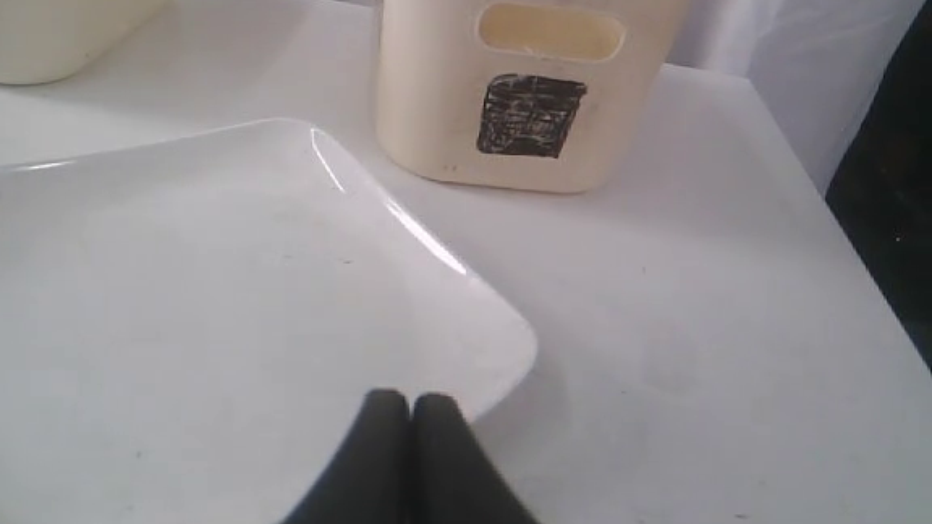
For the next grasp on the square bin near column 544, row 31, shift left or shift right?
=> Measured against the claw, the square bin near column 544, row 31 lies right.
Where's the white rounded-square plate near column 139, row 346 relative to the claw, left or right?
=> With the gripper as reference, the white rounded-square plate near column 139, row 346 sits to the left.
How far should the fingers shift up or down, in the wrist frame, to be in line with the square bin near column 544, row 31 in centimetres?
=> The up/down move of the end effector in its own frame that lines it up with the square bin near column 544, row 31 is 2 centimetres up.
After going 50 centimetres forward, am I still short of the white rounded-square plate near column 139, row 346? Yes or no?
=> no
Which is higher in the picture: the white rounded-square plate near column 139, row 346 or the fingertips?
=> The white rounded-square plate near column 139, row 346 is higher in the picture.
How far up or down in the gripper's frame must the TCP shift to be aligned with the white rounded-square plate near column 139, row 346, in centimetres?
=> The up/down move of the end effector in its own frame that lines it up with the white rounded-square plate near column 139, row 346 is 10 centimetres down.
